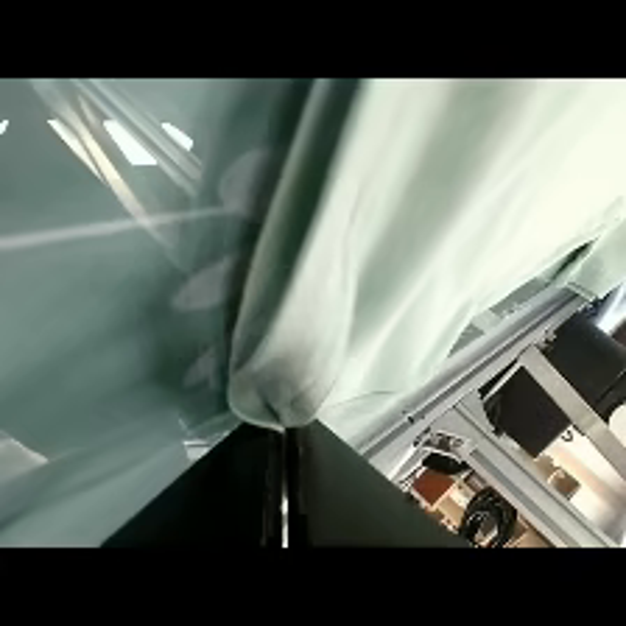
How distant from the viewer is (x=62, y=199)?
7.7 cm

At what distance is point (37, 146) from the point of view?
0.07 metres
